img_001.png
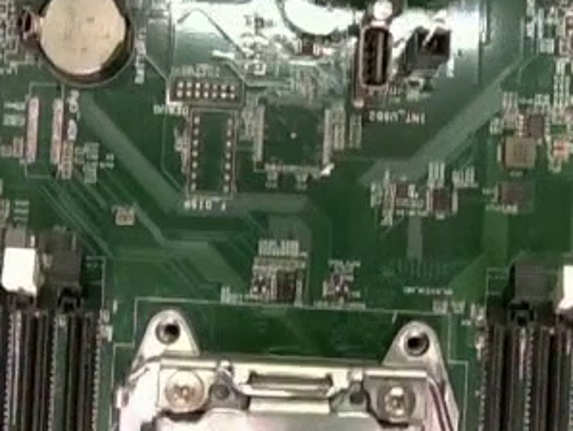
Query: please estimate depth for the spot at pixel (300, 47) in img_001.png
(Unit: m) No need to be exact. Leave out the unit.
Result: 0.18
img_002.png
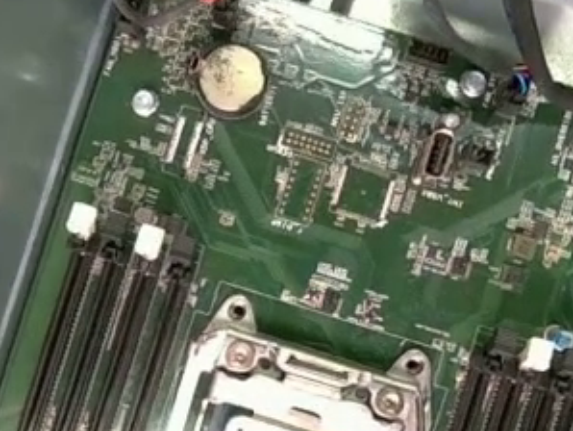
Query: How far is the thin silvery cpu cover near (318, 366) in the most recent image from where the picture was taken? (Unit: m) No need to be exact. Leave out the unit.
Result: 0.22
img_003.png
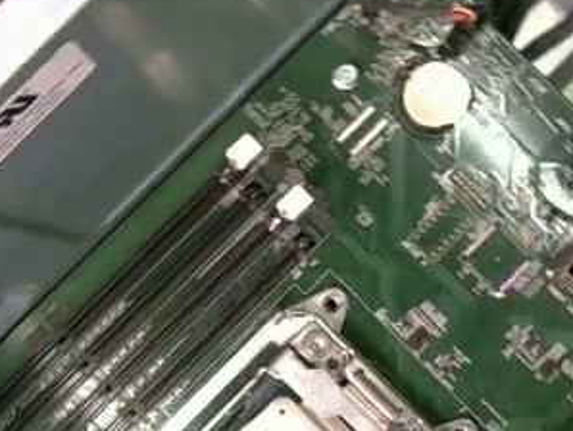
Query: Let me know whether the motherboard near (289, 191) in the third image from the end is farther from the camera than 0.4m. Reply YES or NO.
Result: NO
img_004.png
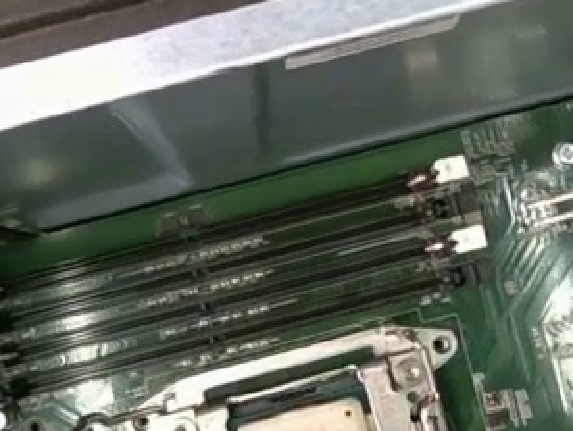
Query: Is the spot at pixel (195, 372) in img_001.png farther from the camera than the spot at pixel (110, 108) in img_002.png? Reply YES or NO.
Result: NO
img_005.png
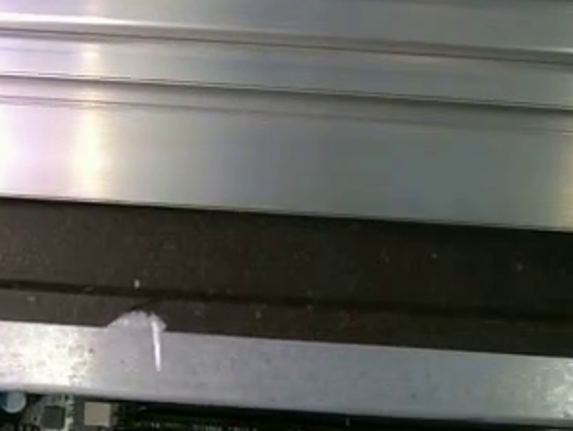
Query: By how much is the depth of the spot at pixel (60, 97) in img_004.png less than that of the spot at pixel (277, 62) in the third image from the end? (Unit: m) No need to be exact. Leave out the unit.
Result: 0.15
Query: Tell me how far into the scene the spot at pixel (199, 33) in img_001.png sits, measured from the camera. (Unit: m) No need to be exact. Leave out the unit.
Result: 0.18
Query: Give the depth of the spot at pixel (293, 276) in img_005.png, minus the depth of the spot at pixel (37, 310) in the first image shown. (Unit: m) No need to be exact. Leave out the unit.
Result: -0.09
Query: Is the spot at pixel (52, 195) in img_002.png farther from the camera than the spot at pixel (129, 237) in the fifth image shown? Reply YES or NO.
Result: YES
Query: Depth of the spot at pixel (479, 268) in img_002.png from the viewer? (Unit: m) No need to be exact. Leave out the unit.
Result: 0.23
